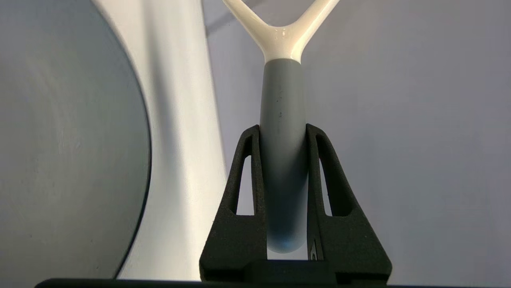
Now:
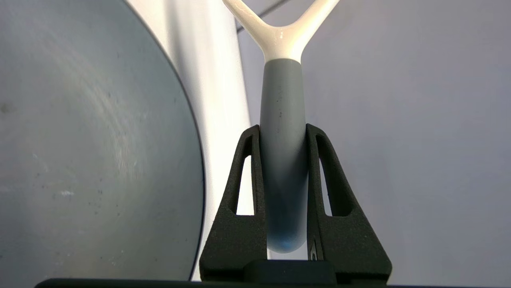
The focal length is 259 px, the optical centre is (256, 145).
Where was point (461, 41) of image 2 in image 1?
[408, 38]
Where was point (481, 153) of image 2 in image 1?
[426, 141]
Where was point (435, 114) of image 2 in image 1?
[387, 106]
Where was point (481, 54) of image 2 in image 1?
[424, 50]
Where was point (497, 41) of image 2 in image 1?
[436, 39]
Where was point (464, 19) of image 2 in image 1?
[409, 18]
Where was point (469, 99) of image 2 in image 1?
[416, 92]
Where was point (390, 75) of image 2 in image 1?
[347, 69]
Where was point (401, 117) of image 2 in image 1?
[358, 108]
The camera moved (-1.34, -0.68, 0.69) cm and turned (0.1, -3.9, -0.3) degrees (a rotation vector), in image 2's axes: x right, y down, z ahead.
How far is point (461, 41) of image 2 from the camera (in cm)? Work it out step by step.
In image 1: (408, 38)
Lens distortion: small
Corrected for the turn = (408, 38) rotated by (-0.1, 3.9, 0.3) degrees = (433, 35)
Disparity in x = 433 - 461 = -28 px
Pixels from centre = 433 - 256 = 177 px
Depth = (focal length · move right - pixels from centre · move ahead) / disparity = (259 · (-1.34) - 177 · 0.69) / (-28) = (-347.06 - 122.13) / (-28) = -469.19 / (-28) = 16.8 cm
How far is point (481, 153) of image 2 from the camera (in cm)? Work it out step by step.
In image 1: (426, 141)
Lens distortion: small
Corrected for the turn = (426, 141) rotated by (-0.1, 3.9, 0.3) degrees = (452, 142)
Disparity in x = 452 - 481 = -29 px
Pixels from centre = 452 - 256 = 196 px
Depth = (focal length · move right - pixels from centre · move ahead) / disparity = (259 · (-1.34) - 196 · 0.69) / (-29) = (-347.06 - 135.24) / (-29) = -482.3 / (-29) = 16.6 cm
